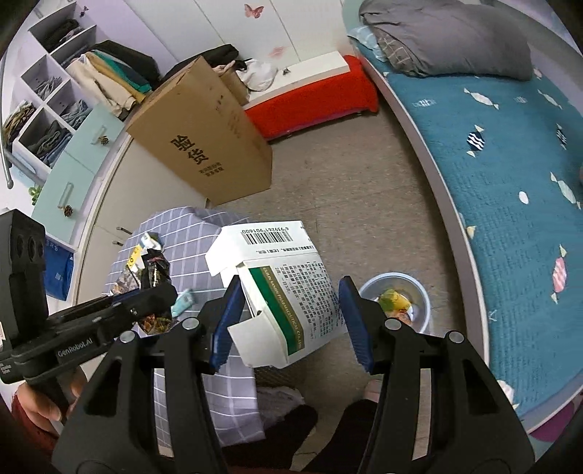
Depth estimate for the white medicine box @ (288, 288), please. Answer: 10.3 cm
How far off is the trash bin @ (397, 276) from whoever took this picture? Answer: 62.7 cm
Guess how far the spot at (202, 274) is from the lens. Answer: 34.9 cm
Checking: how far is the spot at (222, 116) from my camera right now? Answer: 95.7 cm
